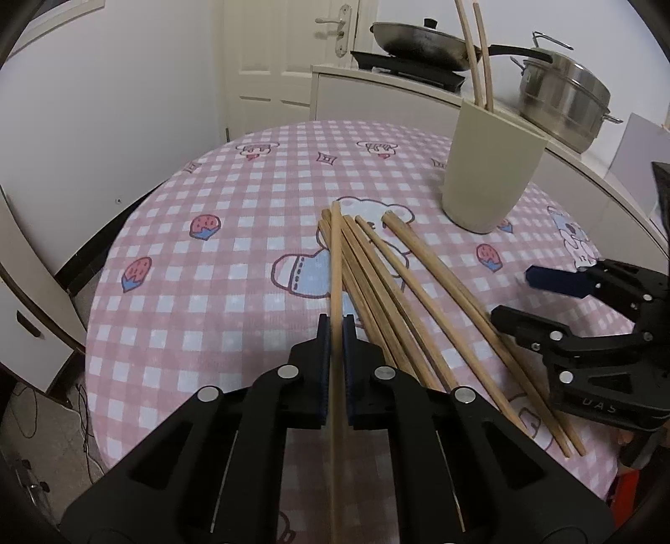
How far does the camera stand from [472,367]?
0.122m

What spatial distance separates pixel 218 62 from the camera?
1053 mm

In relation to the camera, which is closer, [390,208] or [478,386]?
[478,386]

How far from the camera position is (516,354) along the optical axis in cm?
12.7

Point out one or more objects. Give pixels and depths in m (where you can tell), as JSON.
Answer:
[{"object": "pink checked tablecloth", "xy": [218, 183], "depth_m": 0.222}, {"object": "pale green cup", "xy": [485, 167], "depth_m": 0.158}, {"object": "frying pan", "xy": [419, 42], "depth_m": 0.439}, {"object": "loose chopsticks", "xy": [397, 296], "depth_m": 0.151}, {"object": "single wooden chopstick", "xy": [336, 268], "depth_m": 0.154}, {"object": "steel pot", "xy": [565, 100]}]

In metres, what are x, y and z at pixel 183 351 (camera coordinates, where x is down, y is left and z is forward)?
(0.050, 0.083, 0.116)

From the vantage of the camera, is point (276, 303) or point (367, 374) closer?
point (367, 374)

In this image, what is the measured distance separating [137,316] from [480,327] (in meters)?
0.216

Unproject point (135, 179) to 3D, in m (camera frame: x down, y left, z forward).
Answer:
(-0.432, 1.107, 1.054)

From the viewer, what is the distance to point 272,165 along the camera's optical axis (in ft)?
0.822

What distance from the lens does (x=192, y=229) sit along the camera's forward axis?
0.581 ft

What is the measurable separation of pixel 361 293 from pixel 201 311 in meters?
0.095

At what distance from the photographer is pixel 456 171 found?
18.4cm

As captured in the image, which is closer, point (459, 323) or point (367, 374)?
point (367, 374)

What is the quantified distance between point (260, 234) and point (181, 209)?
0.085 m

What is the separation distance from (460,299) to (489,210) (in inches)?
3.29

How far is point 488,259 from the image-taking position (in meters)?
0.185

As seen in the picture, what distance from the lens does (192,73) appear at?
39.16 inches
